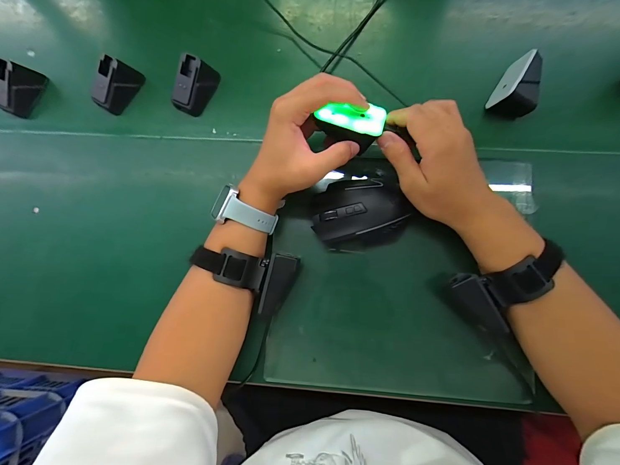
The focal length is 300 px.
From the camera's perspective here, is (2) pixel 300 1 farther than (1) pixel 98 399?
Yes

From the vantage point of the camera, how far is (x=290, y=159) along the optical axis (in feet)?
0.939

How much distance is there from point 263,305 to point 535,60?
407 millimetres

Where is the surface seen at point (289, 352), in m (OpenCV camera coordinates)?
(-0.045, 0.268, 0.672)

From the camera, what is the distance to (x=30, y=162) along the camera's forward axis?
0.403 m

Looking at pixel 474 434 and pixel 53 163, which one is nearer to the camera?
pixel 53 163

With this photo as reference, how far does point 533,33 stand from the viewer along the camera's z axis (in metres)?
0.390

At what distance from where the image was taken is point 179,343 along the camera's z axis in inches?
11.57

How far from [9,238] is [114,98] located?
22.4cm

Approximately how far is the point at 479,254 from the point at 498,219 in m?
0.039

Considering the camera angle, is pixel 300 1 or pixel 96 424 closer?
pixel 96 424

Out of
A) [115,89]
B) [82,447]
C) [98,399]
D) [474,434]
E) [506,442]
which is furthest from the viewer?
[474,434]

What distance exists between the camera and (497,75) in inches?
15.07

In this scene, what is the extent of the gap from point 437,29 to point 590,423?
0.477m

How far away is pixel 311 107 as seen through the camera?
28.3cm

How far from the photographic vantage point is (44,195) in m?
0.397

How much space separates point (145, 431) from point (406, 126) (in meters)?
0.339

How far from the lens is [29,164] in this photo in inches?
15.85

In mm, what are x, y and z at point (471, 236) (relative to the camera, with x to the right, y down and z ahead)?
(165, 4, 306)

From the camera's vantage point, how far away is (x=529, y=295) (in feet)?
0.909

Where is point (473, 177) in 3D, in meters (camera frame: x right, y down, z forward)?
(0.165, -0.056, 0.303)

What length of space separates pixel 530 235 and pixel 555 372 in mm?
139

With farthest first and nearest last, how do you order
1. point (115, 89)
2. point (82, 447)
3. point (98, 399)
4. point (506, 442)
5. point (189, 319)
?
point (506, 442) → point (115, 89) → point (189, 319) → point (98, 399) → point (82, 447)
